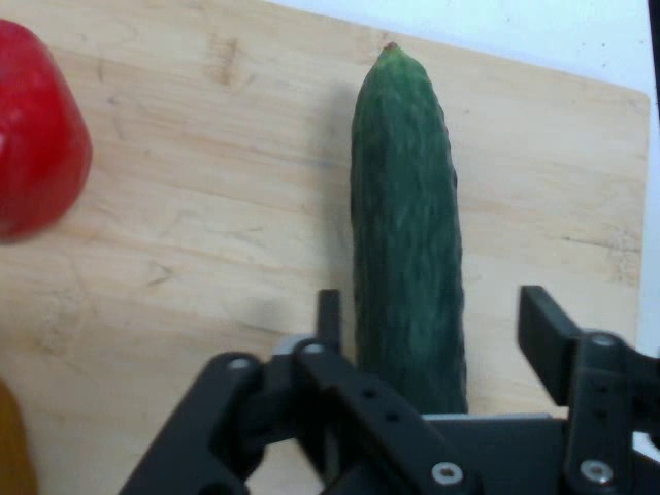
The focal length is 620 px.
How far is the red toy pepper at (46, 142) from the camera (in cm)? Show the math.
True size ≈ 6.1 cm
Endpoints: (46, 47), (46, 227)
Size in pixels = 227 - 47 = 180 px
Depth = focal length · true size / size in pixels = 620 · 6.1 / 180 = 21.0 cm
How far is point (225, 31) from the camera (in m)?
0.27
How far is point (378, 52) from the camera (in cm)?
27.7
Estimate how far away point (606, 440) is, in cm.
10.1
